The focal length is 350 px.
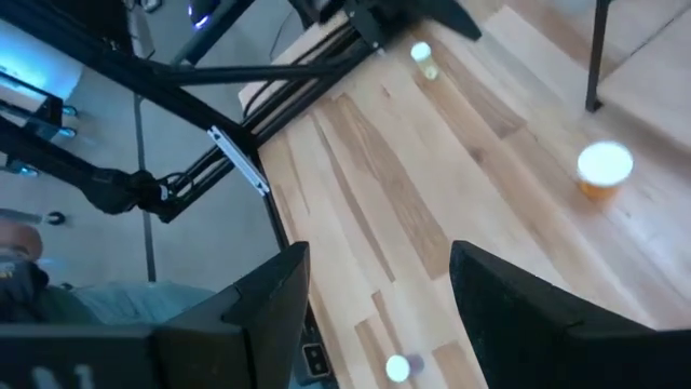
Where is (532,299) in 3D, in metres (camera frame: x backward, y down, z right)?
(-0.068, 0.020, 0.036)

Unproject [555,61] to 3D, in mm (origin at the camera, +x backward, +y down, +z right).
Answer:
(-471, -183, 280)

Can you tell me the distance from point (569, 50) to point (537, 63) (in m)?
0.040

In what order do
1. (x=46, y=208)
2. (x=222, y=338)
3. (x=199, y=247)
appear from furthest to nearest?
(x=46, y=208) → (x=199, y=247) → (x=222, y=338)

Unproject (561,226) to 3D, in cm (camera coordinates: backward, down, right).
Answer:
(-40.7, 3.5, 24.9)

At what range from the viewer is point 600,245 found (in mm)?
382

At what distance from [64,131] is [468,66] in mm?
3702

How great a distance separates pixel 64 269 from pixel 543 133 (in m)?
3.107

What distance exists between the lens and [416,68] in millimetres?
583

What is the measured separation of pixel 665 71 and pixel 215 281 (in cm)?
172.0

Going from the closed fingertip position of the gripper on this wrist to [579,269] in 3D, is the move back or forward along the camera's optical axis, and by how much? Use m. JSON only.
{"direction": "forward", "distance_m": 0.276}

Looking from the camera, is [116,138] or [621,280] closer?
[621,280]

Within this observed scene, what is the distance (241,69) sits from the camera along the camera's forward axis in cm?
57.6

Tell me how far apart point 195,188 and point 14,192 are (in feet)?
13.128

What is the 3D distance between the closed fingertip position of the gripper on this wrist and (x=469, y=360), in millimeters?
374

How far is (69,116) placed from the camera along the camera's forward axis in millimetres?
3262

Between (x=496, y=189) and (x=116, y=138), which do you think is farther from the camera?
(x=116, y=138)

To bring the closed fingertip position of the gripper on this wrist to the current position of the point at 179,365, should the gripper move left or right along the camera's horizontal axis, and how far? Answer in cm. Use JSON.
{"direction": "left", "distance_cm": 3.0}

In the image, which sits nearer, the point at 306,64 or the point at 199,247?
the point at 306,64

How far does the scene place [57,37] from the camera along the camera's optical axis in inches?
18.10

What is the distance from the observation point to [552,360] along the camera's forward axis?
0.198 ft

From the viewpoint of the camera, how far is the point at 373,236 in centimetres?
52.7

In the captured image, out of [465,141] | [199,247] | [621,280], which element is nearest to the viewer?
[621,280]

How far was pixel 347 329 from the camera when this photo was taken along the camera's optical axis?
1.643 ft

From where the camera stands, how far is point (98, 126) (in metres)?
2.933

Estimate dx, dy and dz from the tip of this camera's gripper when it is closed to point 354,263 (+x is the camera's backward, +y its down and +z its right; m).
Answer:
(-0.419, 0.081, -0.002)

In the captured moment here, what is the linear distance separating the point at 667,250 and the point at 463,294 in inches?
15.43
